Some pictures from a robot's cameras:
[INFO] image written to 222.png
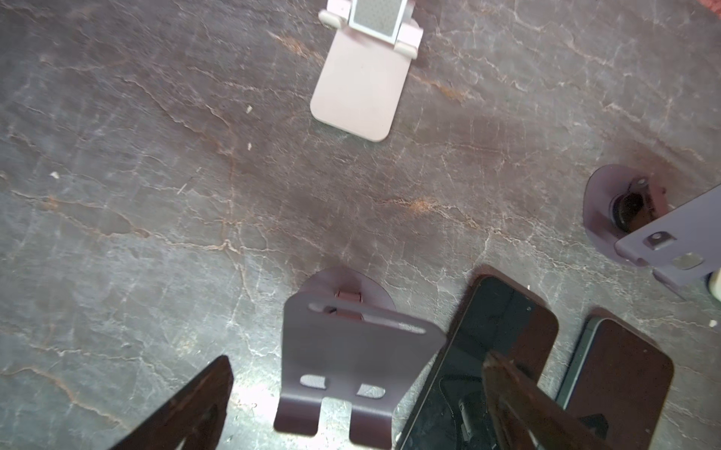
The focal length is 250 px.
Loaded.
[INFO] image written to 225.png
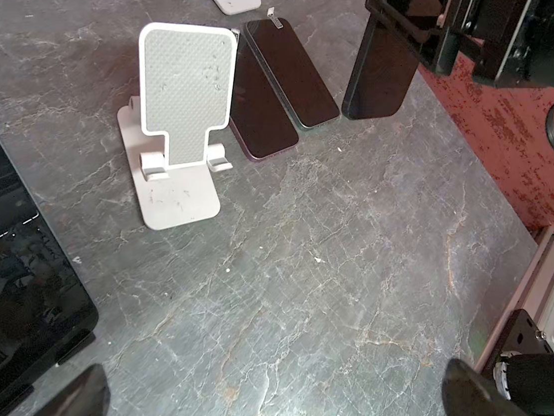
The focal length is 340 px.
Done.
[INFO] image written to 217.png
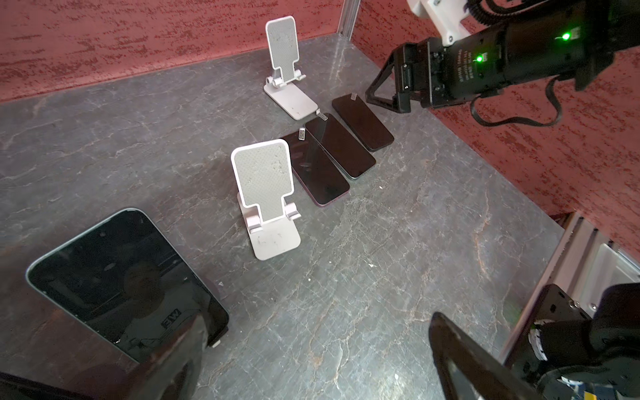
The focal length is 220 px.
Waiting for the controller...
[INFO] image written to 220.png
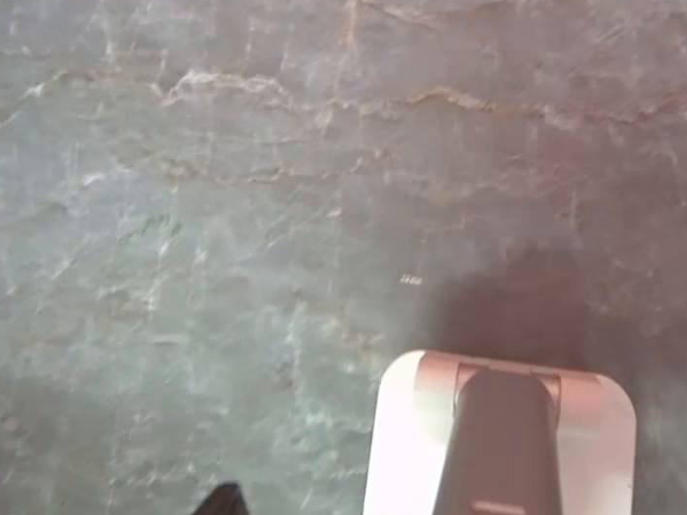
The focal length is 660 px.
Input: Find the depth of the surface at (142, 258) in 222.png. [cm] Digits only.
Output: 18.1
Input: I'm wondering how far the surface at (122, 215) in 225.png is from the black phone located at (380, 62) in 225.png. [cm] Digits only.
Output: 23.0
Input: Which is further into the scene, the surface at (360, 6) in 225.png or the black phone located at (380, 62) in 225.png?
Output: surface at (360, 6) in 225.png
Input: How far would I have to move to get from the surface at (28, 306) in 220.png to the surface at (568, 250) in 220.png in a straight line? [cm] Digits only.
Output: 16.9
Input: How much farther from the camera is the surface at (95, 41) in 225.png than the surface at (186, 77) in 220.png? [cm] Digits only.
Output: 7.5
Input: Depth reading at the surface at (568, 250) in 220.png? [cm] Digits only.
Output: 19.8
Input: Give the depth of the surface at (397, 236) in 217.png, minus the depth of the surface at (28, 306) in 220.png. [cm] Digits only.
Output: 13.5
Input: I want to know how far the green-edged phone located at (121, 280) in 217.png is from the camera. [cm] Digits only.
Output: 17.1
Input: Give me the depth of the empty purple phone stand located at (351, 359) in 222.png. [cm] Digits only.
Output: 10.3
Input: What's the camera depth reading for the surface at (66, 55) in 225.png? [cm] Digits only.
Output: 29.1
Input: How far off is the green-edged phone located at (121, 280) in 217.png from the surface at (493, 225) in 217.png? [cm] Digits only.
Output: 53.2
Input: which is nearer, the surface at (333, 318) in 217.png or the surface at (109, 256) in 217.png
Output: surface at (109, 256) in 217.png
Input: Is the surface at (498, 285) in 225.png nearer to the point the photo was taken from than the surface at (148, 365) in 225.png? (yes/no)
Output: no
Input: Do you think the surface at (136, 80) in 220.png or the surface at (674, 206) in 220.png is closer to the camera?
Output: surface at (674, 206) in 220.png
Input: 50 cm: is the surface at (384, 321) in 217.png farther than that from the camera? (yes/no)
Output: no
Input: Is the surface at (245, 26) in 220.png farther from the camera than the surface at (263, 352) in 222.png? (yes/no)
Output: yes
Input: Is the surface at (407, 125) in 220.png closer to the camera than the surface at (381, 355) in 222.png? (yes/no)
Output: no
